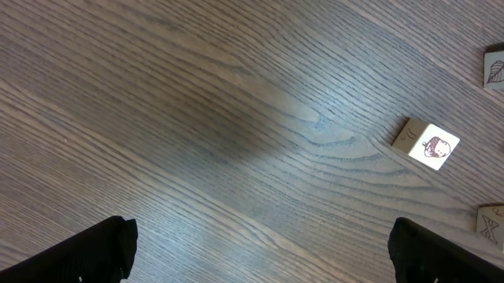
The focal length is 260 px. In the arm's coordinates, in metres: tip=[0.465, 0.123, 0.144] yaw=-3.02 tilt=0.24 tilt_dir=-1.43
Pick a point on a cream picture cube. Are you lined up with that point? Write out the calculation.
Cream picture cube: at (491, 83)
Where the gripper would land: (252, 144)
Offset right in the picture ≈ 0.202 m
Offset up in the picture ≈ 0.059 m
Picture right, in the arm's axes = (cos(yaw), sin(yaw)) = (cos(-3.02), sin(-3.02)) = (-0.993, -0.121)
Picture up, in the arm's axes = (-sin(yaw), cos(yaw)) = (0.121, -0.993)
Move = offset right × picture right + offset up × picture up = 0.202 × (-0.993, -0.121) + 0.059 × (0.121, -0.993) = (-0.193, -0.083) m
Target = tip + move = (0.465, 0.123) + (-0.193, -0.083) = (0.272, 0.040) m
Length of the move = √((-0.193)² + (-0.083)²) = 0.210 m
Lined up (within 0.02 m)? 0.210 ≥ 0.02, so no
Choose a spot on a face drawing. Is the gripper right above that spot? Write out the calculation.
Face drawing: at (438, 149)
Where the gripper would land: (252, 144)
Offset right in the picture ≈ 0.151 m
Offset up in the picture ≈ 0.005 m
Picture right, in the arm's axes = (cos(yaw), sin(yaw)) = (cos(-3.02), sin(-3.02)) = (-0.993, -0.121)
Picture up, in the arm's axes = (-sin(yaw), cos(yaw)) = (0.121, -0.993)
Move = offset right × picture right + offset up × picture up = 0.151 × (-0.993, -0.121) + 0.005 × (0.121, -0.993) = (-0.149, -0.023) m
Target = tip + move = (0.465, 0.123) + (-0.149, -0.023) = (0.316, 0.100) m
Length of the move = √((-0.149)² + (-0.023)²) = 0.151 m
Lined up (within 0.02 m)? 0.151 ≥ 0.02, so no
